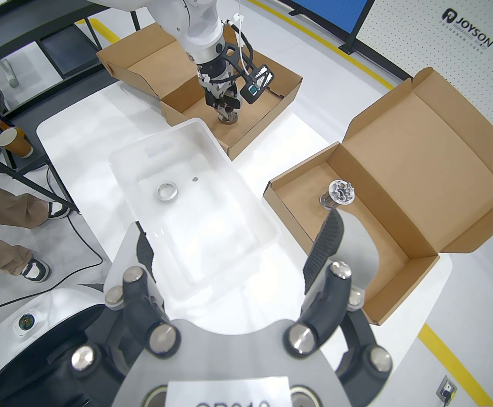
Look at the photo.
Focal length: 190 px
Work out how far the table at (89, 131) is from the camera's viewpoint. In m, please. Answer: 0.460m
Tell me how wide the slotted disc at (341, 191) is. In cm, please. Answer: 5.3cm
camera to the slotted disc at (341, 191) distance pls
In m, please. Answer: 0.392m
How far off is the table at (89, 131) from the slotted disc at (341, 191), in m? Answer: 0.638m
